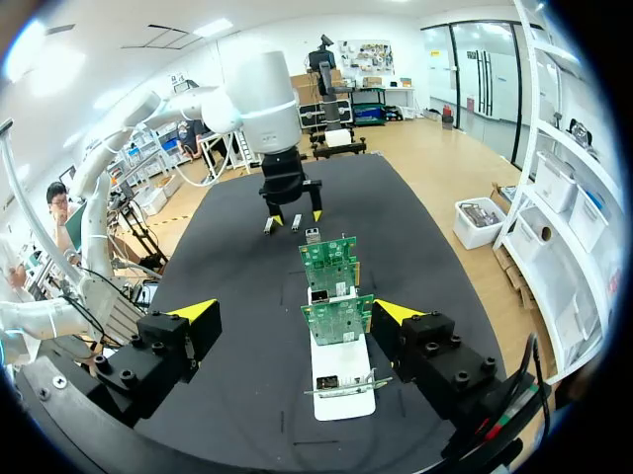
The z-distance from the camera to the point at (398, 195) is 50.6 centimeters.
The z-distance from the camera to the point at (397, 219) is 44.2 centimeters.
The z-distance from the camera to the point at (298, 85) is 252.7 centimeters.
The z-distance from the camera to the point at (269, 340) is 29.7 centimeters.
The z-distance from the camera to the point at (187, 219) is 214.8 centimeters.
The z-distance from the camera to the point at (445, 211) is 140.0 centimeters.
